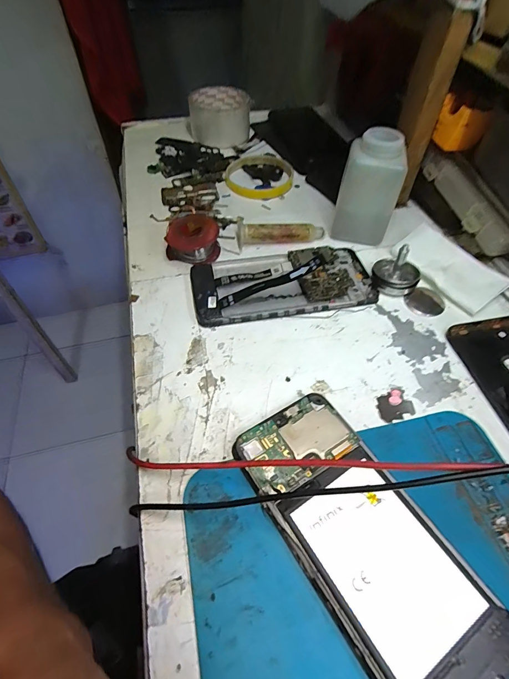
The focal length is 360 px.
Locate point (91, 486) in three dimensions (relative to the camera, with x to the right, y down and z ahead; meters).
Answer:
(-0.498, 0.447, 1.083)

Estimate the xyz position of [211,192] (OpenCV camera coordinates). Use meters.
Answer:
(-0.050, -0.170, 0.412)

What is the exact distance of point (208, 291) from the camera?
0.299 m

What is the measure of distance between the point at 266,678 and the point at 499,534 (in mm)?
142

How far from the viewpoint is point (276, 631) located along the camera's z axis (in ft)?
0.560

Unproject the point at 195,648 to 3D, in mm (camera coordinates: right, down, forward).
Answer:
(-28, 145, 167)

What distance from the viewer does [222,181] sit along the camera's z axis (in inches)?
17.08

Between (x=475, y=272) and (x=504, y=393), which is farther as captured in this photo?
(x=475, y=272)

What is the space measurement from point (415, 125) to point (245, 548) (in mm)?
384

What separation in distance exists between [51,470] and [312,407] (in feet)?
3.727

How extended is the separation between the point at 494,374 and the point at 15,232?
1.489 meters

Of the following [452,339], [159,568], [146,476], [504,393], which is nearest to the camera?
[159,568]

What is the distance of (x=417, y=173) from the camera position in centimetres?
38.4

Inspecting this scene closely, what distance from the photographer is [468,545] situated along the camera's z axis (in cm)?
19.1

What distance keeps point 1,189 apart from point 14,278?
1.112 ft

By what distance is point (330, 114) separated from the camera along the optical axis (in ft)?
1.812

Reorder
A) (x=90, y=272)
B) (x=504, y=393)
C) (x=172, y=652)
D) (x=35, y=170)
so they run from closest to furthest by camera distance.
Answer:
(x=172, y=652) → (x=504, y=393) → (x=35, y=170) → (x=90, y=272)

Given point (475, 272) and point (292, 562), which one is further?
point (475, 272)

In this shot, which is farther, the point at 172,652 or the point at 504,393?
the point at 504,393

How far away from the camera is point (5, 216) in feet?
4.022

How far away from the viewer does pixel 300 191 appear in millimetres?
433

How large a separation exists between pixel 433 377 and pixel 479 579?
0.127 meters

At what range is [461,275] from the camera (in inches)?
12.48
